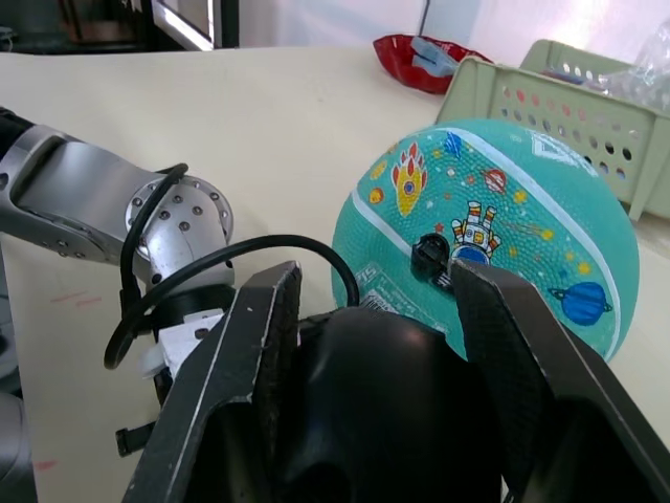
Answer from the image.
In three-dimensional space, how far apart are the surface at x=241, y=354 and the surface at x=389, y=301? 0.169 m
Please determine whether the surface at x=472, y=24 is closer to the camera than the surface at x=30, y=233. no
From the camera, how far is the surface at x=241, y=354? 0.063 m
What's the distance from my viewpoint to the surface at x=555, y=294? 0.188 m
In this picture, how far from the camera is the surface at x=551, y=238? 0.183 m
Distance of the surface at x=389, y=301 from the lens? 0.225 m
I'd like the distance from the camera to the surface at x=669, y=393. 0.286 m
If I drew a straight line from the surface at x=30, y=233 to the surface at x=551, y=238, how long would it be? 0.264 m
